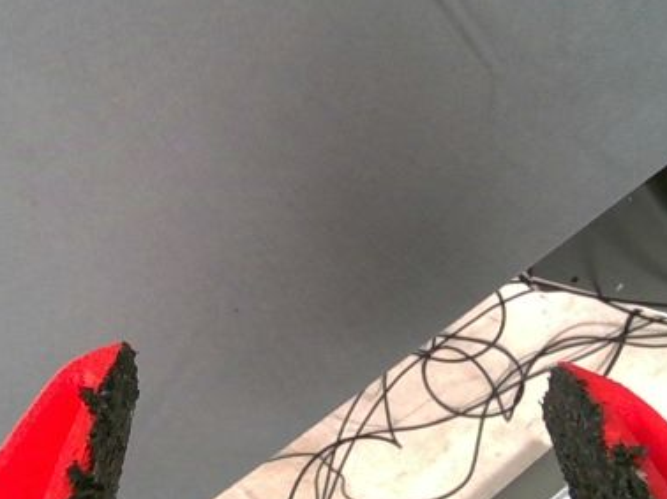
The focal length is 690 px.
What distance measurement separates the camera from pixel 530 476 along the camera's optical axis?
1433 millimetres

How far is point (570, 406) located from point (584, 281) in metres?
0.892

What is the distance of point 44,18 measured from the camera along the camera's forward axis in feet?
0.694

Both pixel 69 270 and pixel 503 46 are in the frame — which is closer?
pixel 503 46

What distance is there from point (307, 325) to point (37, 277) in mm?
103

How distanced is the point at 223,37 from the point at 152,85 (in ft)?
0.094

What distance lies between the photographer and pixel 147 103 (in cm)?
22.6

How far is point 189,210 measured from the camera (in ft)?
0.796

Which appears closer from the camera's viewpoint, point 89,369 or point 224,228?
point 89,369

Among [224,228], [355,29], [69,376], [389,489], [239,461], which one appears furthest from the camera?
[389,489]

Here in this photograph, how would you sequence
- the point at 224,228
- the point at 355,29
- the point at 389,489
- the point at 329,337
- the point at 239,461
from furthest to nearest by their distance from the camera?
the point at 389,489 > the point at 239,461 > the point at 329,337 > the point at 224,228 > the point at 355,29

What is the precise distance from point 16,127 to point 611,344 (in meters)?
1.291

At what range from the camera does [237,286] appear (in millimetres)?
256

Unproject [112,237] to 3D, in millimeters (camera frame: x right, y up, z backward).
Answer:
(-81, 4, -245)

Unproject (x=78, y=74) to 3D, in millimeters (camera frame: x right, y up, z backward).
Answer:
(-85, 58, -220)

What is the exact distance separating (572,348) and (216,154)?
3.997ft

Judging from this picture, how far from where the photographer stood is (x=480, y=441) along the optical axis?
140.9 cm

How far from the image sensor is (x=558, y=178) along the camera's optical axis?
24.6 cm

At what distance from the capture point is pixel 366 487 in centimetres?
144.4

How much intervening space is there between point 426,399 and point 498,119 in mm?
1176

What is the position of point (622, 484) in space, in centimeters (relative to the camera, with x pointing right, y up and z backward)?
(3.2, -2.6, -8.0)

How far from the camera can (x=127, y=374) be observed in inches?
3.60
